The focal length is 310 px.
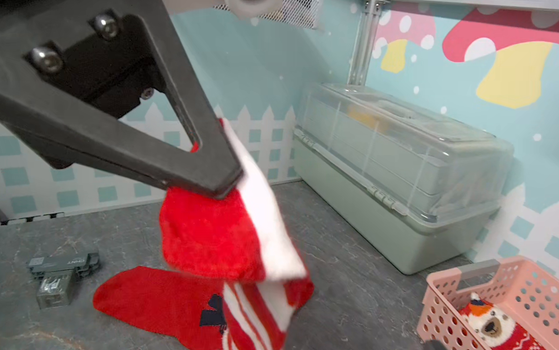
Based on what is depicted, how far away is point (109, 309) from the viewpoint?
0.378 m

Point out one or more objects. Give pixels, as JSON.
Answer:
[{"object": "hanging sock", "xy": [254, 337]}]

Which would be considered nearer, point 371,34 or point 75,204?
point 75,204

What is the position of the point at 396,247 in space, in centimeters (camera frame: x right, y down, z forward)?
(19.9, 11.4, 48.8)

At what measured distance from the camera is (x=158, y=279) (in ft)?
1.405

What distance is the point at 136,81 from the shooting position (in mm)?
146

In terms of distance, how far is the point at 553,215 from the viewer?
45.7 centimetres

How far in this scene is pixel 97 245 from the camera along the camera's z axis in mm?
491

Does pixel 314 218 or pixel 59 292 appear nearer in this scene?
pixel 59 292

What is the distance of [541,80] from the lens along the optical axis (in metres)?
0.465

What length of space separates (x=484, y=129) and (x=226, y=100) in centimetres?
52.3

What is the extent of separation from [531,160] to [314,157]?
40.8 cm

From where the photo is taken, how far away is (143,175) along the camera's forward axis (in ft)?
0.396

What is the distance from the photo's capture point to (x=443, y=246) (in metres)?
0.482

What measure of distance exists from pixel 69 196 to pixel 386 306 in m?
0.585

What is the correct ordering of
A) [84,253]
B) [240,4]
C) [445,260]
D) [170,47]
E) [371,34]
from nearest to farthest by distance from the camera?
[170,47], [240,4], [84,253], [445,260], [371,34]

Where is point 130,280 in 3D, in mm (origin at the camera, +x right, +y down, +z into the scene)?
(-193, 131, 425)

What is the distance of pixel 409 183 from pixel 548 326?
282 millimetres
